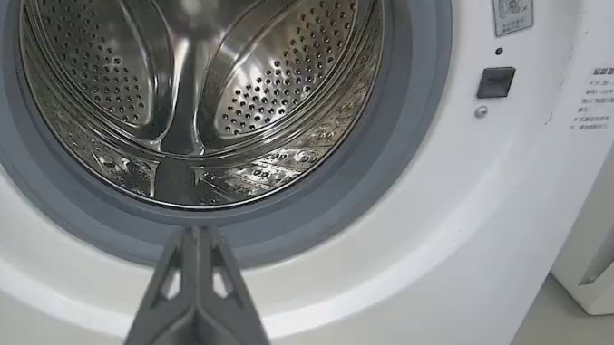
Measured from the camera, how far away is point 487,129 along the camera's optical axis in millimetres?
380

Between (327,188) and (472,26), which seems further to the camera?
(327,188)

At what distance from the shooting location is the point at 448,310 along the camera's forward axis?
453 millimetres

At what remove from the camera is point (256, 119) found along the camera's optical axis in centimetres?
46.7

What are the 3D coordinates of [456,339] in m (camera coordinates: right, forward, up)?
(0.151, 0.482, -0.173)

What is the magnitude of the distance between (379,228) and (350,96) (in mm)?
122

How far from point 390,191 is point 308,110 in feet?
0.394

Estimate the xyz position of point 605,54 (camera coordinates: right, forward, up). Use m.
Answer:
(0.194, 0.344, 0.077)

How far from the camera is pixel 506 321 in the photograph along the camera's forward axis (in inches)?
18.93

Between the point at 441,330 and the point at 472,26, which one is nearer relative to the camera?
the point at 472,26

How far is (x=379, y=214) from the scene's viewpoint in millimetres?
406

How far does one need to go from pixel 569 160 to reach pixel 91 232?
15.29 inches

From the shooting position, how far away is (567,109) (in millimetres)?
360

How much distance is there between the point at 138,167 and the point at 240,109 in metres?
0.125

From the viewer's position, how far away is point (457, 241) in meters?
0.411

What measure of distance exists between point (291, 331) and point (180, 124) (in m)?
0.240

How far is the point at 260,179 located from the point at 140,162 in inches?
5.13

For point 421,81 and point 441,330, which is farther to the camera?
point 441,330

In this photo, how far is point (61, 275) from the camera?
0.371 m

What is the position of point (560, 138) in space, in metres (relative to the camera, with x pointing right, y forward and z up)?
(0.182, 0.372, 0.024)

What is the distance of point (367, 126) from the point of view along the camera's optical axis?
1.309 feet
